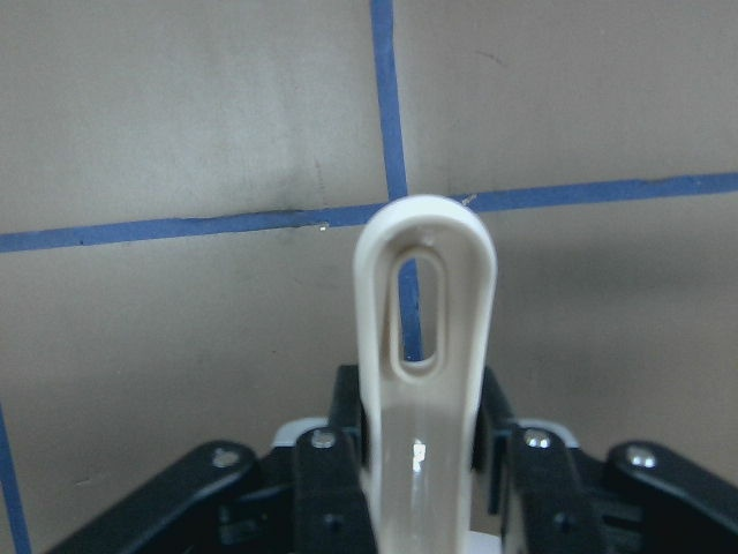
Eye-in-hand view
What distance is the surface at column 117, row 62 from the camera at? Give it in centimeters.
27.0 cm
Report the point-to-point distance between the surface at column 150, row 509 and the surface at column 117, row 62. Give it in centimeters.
25.1 cm
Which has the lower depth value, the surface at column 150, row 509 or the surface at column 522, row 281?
the surface at column 150, row 509
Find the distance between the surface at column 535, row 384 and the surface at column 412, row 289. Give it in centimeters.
8.1 cm
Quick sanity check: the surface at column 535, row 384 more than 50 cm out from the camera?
no
